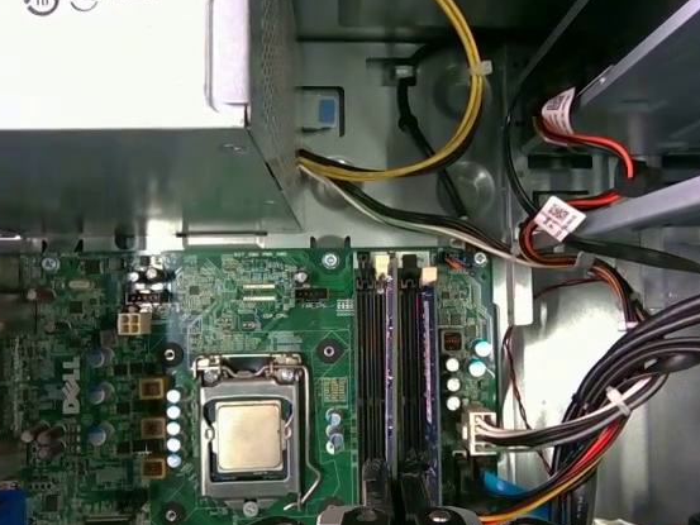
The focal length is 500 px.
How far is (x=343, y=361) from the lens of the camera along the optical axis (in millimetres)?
239

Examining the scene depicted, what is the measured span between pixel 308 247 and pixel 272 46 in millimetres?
119

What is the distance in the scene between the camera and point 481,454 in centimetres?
21.5

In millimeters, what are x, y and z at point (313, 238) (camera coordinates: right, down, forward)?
(-18, -12, 252)

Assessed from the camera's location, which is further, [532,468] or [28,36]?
[532,468]

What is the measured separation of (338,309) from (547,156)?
0.429 ft

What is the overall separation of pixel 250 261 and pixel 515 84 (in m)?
0.162

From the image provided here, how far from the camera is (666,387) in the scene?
26.0cm

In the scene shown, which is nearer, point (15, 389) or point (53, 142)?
point (53, 142)

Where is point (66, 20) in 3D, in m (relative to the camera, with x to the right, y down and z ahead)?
(-0.057, -0.048, 0.103)

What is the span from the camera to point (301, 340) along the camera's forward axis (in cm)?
24.0

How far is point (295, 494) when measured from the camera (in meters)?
0.231

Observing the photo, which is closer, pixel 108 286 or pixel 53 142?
pixel 53 142

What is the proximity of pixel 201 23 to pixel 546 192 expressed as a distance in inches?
7.82

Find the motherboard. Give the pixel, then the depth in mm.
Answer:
(265, 304), 241 mm

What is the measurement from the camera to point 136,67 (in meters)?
0.103

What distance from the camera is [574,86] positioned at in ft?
0.617

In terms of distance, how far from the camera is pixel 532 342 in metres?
0.256
